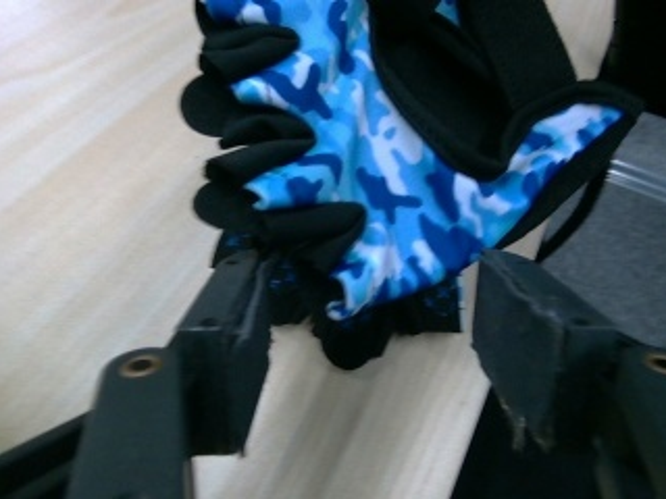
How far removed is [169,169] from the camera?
19.3 centimetres

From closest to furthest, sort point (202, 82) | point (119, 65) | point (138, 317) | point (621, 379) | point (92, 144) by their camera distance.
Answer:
point (621, 379)
point (202, 82)
point (138, 317)
point (92, 144)
point (119, 65)

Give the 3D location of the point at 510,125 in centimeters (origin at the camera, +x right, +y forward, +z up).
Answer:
(4.7, 11.9, 3.3)

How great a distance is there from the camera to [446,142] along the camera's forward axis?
0.364 ft

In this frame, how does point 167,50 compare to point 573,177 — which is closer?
point 573,177

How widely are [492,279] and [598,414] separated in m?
0.030

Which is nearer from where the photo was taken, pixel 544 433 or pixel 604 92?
pixel 544 433

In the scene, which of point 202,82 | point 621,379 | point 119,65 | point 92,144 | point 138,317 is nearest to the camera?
point 621,379

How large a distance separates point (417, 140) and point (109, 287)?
11.9cm

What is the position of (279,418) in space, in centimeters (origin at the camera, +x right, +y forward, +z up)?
(-1.6, 13.9, -5.2)

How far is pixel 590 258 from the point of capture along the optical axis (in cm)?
102.5

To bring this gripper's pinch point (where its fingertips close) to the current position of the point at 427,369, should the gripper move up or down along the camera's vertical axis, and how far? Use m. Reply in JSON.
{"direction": "down", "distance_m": 0.033}

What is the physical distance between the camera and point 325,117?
108 millimetres

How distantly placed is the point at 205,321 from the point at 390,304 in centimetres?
9.1

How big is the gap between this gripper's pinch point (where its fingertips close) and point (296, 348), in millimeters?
52

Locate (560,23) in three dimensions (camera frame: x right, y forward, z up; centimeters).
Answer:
(14.0, 27.4, 13.9)

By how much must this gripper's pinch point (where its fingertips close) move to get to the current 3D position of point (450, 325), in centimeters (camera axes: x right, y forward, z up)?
(2.9, 3.8, -1.8)

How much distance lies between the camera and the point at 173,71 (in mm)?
230

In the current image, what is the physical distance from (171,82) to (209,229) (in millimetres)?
95

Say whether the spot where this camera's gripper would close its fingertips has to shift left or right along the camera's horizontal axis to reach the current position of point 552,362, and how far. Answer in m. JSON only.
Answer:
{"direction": "right", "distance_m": 0.024}

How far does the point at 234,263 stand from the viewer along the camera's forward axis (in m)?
0.093

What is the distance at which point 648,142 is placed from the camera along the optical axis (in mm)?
1259

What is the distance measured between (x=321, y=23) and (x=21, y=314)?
136 mm

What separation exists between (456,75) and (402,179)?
0.037 meters

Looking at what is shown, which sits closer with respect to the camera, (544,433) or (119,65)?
(544,433)

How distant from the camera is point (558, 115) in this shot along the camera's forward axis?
4.80 inches

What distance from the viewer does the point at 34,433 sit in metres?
0.133
